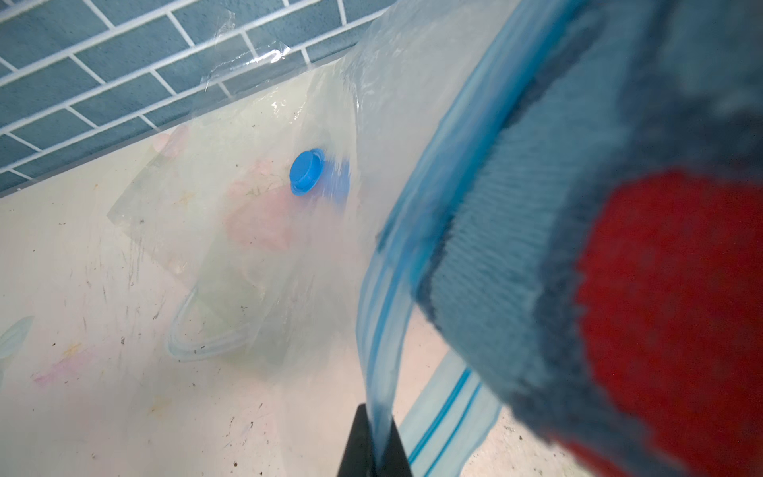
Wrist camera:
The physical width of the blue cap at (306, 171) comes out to 1.3 inches.
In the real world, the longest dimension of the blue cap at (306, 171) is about 2.1 inches.
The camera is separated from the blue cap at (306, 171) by 11.4 inches.
